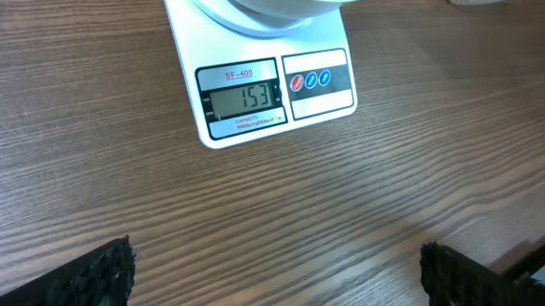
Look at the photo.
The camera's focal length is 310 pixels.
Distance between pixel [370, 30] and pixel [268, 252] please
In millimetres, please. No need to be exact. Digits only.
247

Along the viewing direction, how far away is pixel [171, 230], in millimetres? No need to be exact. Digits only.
238

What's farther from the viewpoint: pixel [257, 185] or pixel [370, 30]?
pixel [370, 30]

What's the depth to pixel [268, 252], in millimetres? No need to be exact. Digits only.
266

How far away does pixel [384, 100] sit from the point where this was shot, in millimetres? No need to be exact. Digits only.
324

